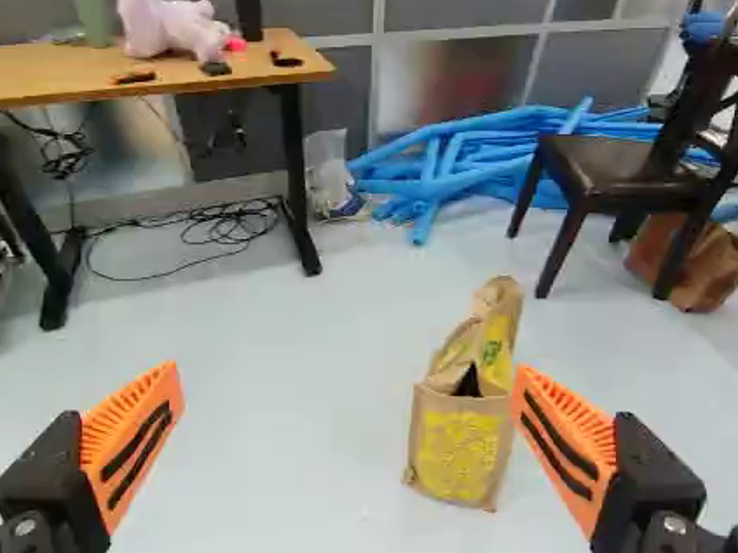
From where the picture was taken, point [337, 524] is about 35.7 in away.
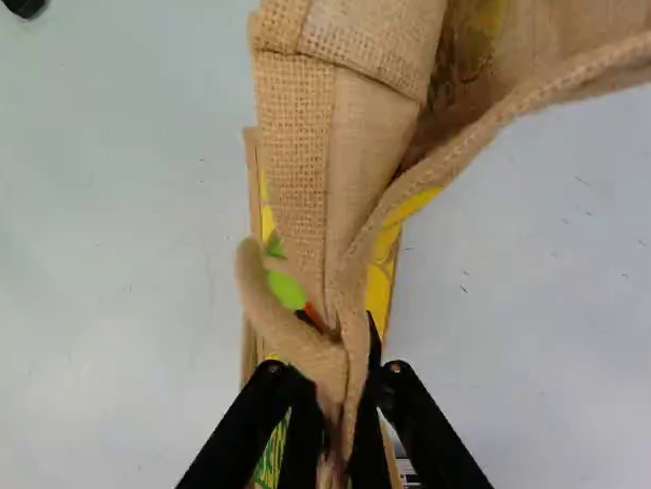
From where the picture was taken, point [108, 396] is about 24.0 in away.
